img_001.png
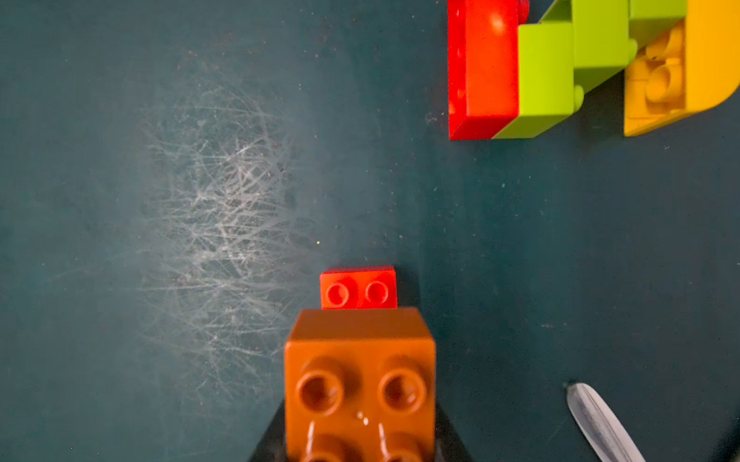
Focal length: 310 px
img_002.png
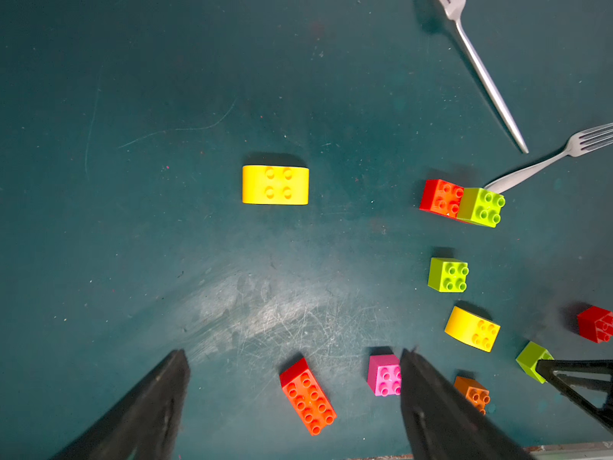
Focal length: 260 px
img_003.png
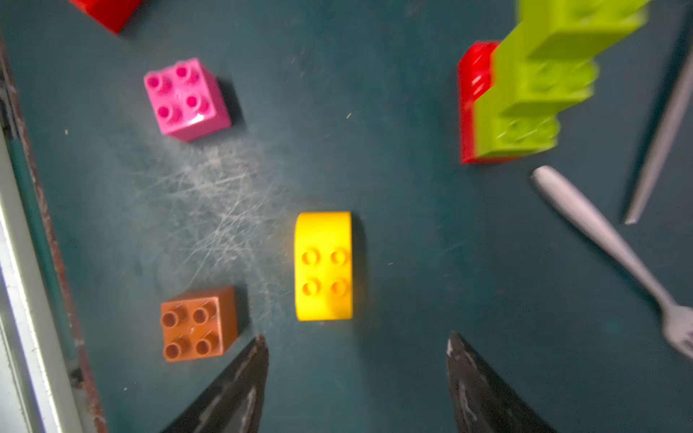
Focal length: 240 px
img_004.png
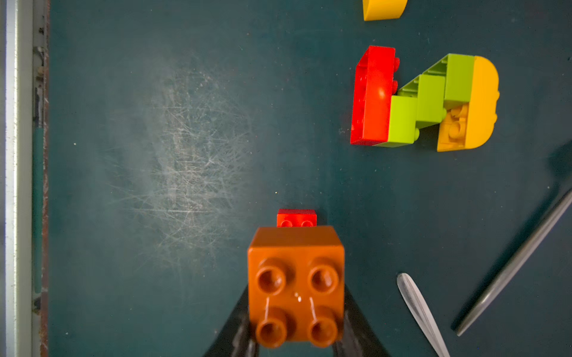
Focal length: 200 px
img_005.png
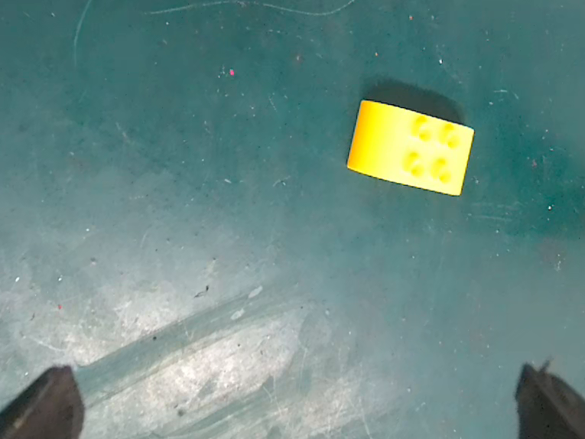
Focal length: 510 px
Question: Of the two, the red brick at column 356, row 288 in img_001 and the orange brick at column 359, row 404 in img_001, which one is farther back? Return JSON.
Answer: {"answer": "red brick"}

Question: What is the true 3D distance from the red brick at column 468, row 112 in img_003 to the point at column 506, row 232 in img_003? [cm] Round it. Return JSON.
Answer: {"answer_cm": 8}

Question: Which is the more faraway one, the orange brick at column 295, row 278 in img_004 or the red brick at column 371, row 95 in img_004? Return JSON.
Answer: {"answer": "red brick"}

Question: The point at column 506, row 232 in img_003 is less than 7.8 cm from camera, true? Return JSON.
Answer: {"answer": false}

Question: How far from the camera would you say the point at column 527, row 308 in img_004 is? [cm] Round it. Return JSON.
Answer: {"answer_cm": 19}

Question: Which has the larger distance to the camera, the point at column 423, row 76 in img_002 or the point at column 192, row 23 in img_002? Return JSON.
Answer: {"answer": "point at column 423, row 76 in img_002"}

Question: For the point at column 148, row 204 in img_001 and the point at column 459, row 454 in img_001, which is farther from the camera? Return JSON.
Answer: {"answer": "point at column 148, row 204 in img_001"}

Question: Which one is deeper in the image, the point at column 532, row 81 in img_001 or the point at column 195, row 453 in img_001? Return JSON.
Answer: {"answer": "point at column 195, row 453 in img_001"}

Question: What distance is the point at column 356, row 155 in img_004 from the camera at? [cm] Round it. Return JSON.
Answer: {"answer_cm": 18}

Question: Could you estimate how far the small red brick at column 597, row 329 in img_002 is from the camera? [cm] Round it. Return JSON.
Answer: {"answer_cm": 36}

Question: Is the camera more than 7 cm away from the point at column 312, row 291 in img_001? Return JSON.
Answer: {"answer": true}

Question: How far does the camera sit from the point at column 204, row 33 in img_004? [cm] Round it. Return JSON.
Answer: {"answer_cm": 18}

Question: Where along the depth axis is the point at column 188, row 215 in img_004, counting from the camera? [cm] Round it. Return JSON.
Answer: {"answer_cm": 18}

